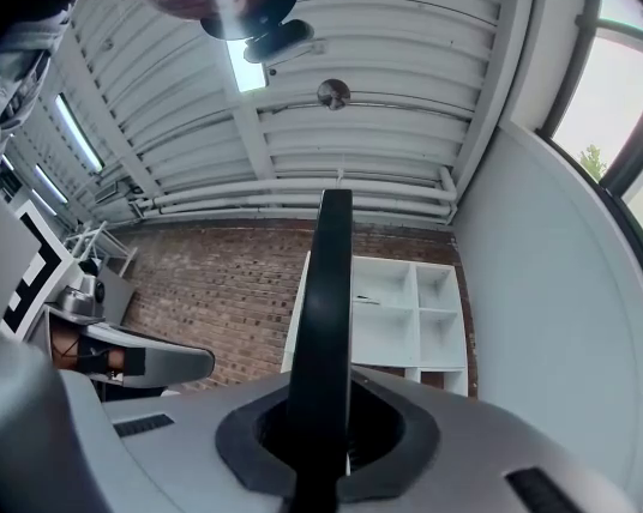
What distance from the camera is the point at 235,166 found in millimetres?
1882

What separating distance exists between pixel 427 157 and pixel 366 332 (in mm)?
1631

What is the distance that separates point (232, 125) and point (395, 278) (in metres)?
2.05

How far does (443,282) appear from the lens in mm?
1116

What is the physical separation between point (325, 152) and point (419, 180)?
96.9 centimetres

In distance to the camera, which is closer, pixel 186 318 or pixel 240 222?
pixel 186 318

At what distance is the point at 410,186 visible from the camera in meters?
1.33

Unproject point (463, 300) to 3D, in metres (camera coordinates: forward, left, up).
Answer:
(1.226, -1.181, -0.349)

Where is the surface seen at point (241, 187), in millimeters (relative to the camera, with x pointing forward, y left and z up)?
(1618, 753, 654)

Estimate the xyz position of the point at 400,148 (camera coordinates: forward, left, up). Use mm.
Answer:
(1443, -691, 1001)

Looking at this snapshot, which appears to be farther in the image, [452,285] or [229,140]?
[229,140]

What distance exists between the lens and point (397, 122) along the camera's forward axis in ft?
4.18

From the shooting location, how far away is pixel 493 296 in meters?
0.95

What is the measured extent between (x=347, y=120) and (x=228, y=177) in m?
1.48

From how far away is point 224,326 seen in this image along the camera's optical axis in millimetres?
1326

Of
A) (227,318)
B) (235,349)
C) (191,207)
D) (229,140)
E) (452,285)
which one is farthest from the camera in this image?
(191,207)

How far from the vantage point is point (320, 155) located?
65.49 inches

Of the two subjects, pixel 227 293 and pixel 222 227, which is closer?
pixel 227 293

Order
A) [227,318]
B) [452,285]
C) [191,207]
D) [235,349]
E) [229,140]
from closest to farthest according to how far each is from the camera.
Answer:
1. [452,285]
2. [235,349]
3. [227,318]
4. [229,140]
5. [191,207]

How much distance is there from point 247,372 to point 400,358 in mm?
1058

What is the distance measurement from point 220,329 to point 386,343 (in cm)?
128.4

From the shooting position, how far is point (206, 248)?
1846 mm

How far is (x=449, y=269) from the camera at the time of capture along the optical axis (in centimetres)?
105.2
